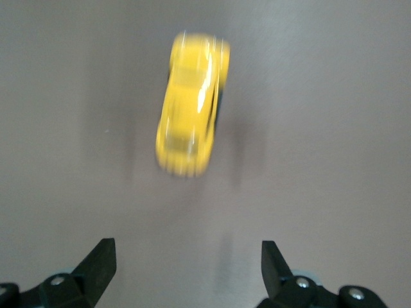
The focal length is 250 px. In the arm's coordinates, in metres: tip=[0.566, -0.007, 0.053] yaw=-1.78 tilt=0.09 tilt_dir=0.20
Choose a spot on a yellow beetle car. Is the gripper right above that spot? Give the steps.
Yellow beetle car: at (191, 104)
Spot straight below the gripper: (196, 221)
Gap right in the image ~ 0.003 m
Gap up in the image ~ 0.092 m
Image right, in the arm's axes = (cos(yaw), sin(yaw)) = (cos(-1.78), sin(-1.78)) = (-0.208, -0.978)
Image up, in the arm's axes = (-sin(yaw), cos(yaw)) = (0.978, -0.208)
Move = gap right * image right + gap up * image up = 0.003 * (-0.208, -0.978) + 0.092 * (0.978, -0.208) = (0.089, -0.022) m
Goal = tip + move = (0.566, -0.007) + (0.089, -0.022) = (0.655, -0.029) m
Distance to move = sqrt(0.089**2 + (-0.022)**2) = 0.092 m
Lined up (within 0.02 m)? 0.092 >= 0.02, so no
